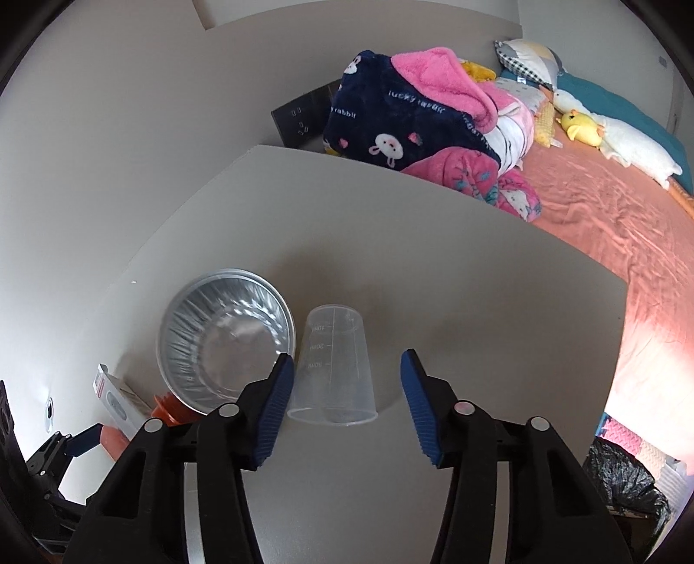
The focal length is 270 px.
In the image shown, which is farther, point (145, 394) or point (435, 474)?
point (145, 394)

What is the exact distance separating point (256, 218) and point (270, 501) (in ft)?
0.782

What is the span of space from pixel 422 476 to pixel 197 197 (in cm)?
39.2

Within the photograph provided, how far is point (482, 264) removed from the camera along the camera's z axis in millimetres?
165

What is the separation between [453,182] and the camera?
26.2 cm

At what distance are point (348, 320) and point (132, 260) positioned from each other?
1.120 feet

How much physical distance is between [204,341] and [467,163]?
1.046 feet

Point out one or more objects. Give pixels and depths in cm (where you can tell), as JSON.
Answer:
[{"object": "bed", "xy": [607, 226]}, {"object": "foil cup", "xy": [226, 339], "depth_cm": 16.6}, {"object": "black trash bag", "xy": [625, 482]}, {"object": "upturned clear measuring cup", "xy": [334, 369]}]

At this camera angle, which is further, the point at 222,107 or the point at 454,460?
the point at 222,107

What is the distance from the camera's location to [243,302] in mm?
164

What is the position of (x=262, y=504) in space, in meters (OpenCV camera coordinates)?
(-0.050, 0.125, 0.113)

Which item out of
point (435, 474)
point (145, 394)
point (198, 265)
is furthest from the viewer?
point (198, 265)

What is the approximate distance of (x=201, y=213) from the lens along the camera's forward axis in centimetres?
28.3

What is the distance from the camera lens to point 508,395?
0.119 metres

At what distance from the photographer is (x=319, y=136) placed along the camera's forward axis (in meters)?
0.426

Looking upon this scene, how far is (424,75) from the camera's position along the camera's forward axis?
27.9 cm

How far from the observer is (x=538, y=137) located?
2.133 feet

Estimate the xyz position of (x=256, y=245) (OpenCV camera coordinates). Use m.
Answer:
(-0.080, -0.041, 0.223)
